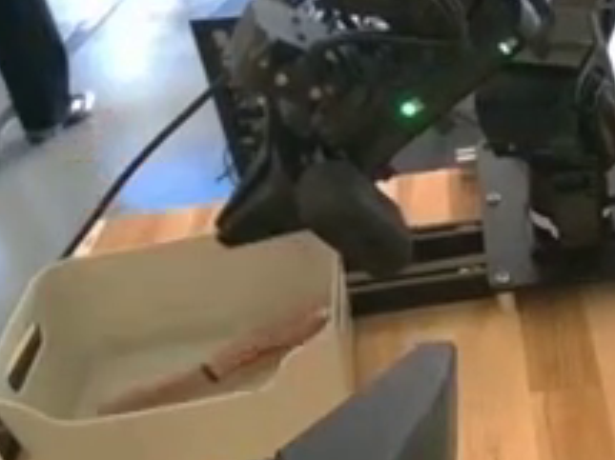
estimated depth of point <424, 270>:
647 millimeters
sensor-to-point <453, 241> distance:
665 millimeters
range to point <78, 410>:
630 millimeters
point <439, 258> z distance from camera:
656 millimeters
estimated depth of point <147, 455>:
544 millimeters
distance from point <439, 258> to point <424, 270>:
17 millimeters
point <502, 364> distance from viewpoint:
564 millimeters
